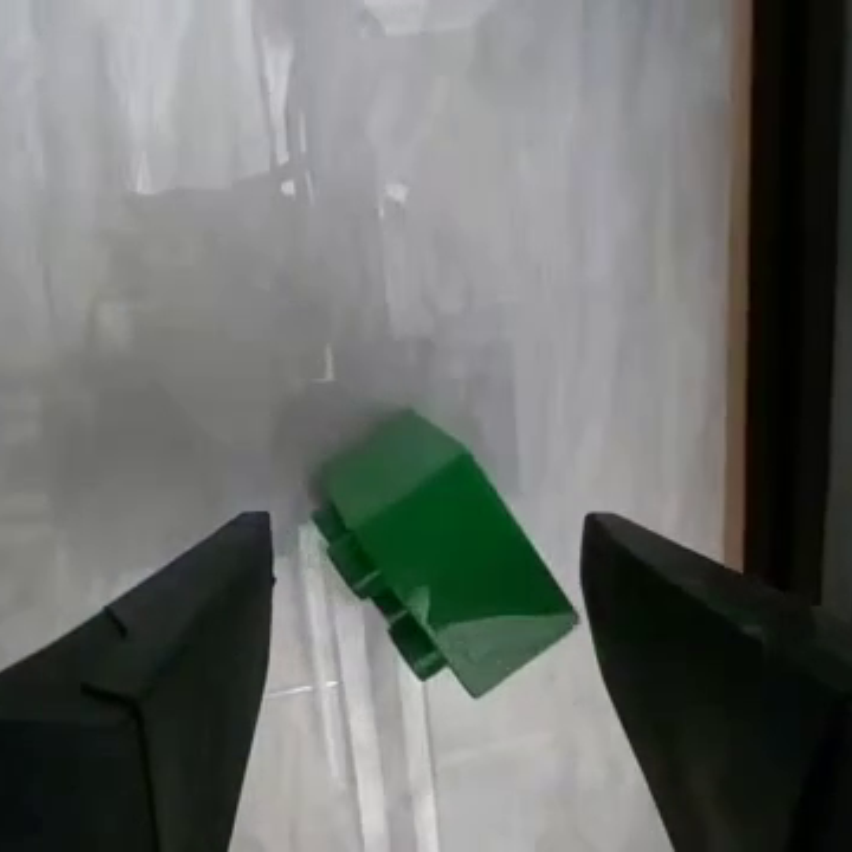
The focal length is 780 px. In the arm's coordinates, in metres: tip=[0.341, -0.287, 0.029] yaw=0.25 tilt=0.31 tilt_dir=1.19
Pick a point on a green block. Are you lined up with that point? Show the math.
Green block: at (439, 552)
Spot straight below the gripper: (422, 559)
Offset right in the image ≈ 0.002 m
Offset up in the image ≈ 0.000 m
Image right, in the arm's axes = (cos(yaw), sin(yaw)) = (cos(0.25), sin(0.25)) = (0.969, 0.247)
Image up, in the arm's axes = (-sin(yaw), cos(yaw)) = (-0.247, 0.969)
Move = offset right * image right + offset up * image up = 0.002 * (0.969, 0.247) + 0.000 * (-0.247, 0.969) = (0.002, 0.000) m
Target = tip + move = (0.341, -0.287) + (0.002, 0.000) = (0.343, -0.287) m
Length of the move = sqrt(0.002^2 + 0.000^2) = 0.002 m
Lined up (within 0.02 m)? 0.002 < 0.02, so yes
